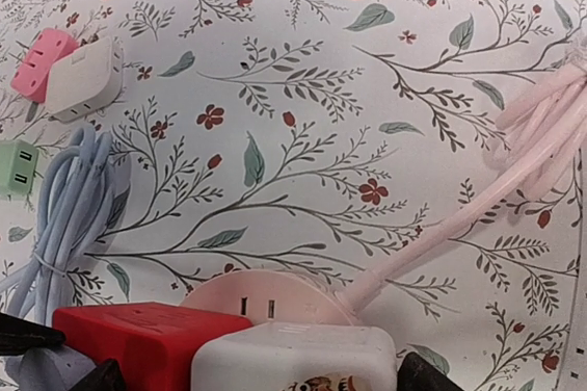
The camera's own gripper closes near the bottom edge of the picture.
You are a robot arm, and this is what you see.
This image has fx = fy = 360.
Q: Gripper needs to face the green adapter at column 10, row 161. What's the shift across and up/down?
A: left by 18.3 cm; up by 1.9 cm
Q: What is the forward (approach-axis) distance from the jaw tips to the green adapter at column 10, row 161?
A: 14.9 cm
